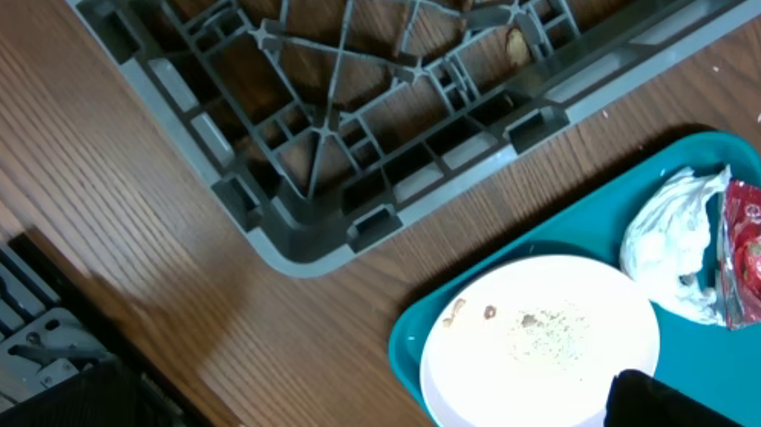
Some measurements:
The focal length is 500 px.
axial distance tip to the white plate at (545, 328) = 0.240 metres
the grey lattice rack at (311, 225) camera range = 0.297 metres
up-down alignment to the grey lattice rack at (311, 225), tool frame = down by 0.065 metres
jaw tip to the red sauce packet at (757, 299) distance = 0.410 metres
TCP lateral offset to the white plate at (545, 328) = right by 0.137 metres
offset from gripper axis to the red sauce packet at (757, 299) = right by 0.295 metres, down by 0.152 metres
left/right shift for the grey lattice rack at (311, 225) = left by 0.035 metres
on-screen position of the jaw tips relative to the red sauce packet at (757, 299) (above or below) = below
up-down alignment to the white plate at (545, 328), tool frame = down by 0.179 metres
